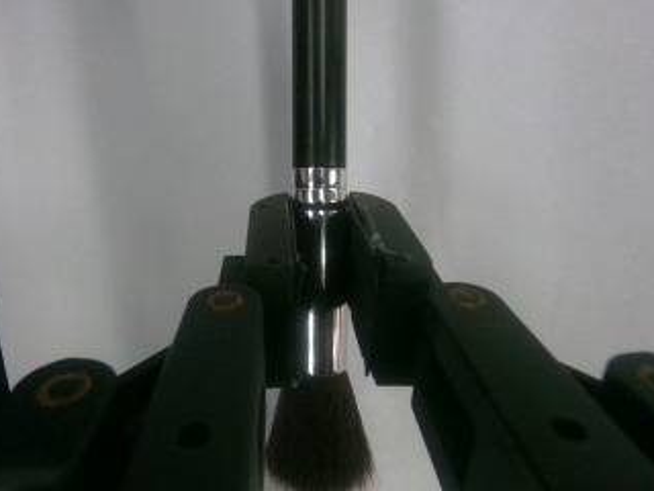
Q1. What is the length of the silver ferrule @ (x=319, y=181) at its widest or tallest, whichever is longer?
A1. approximately 0.010 m

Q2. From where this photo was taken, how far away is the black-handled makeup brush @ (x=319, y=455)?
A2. approximately 0.090 m

